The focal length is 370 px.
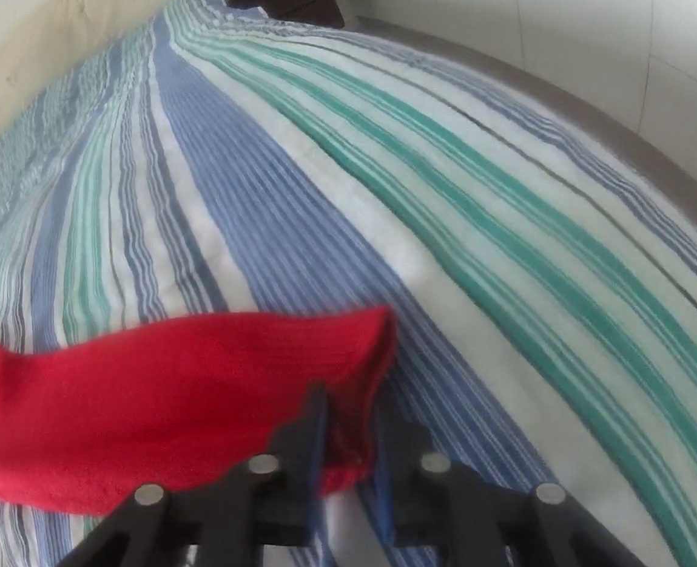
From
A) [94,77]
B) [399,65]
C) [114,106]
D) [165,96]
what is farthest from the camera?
[94,77]

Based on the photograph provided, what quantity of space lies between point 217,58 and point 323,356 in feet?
1.249

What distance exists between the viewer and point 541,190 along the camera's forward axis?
12.9cm

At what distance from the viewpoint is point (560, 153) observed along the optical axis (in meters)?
0.134

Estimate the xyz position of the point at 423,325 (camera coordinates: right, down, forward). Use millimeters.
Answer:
(25, 14, 121)

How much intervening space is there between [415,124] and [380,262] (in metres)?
0.079

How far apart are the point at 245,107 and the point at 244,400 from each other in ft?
0.647

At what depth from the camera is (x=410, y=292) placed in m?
0.127

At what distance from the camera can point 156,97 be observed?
370 millimetres

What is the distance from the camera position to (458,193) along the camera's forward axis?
141mm

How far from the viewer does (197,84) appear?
12.07 inches

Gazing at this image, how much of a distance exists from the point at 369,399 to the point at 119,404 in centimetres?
11.4

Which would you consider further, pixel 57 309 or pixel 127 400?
pixel 57 309

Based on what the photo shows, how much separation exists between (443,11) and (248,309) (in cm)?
113.4

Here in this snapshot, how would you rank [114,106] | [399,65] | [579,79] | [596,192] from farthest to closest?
[579,79] → [114,106] → [399,65] → [596,192]

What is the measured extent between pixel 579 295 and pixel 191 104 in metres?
0.321

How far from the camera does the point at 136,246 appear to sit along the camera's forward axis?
20.4 centimetres

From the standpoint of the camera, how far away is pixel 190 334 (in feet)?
0.482

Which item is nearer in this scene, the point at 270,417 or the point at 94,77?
the point at 270,417

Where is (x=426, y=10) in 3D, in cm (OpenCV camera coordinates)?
(24.3, -86.3, 92.9)

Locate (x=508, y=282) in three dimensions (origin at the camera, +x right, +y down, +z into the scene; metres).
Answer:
(0.053, -0.001, 0.117)

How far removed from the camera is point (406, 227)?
5.55 inches
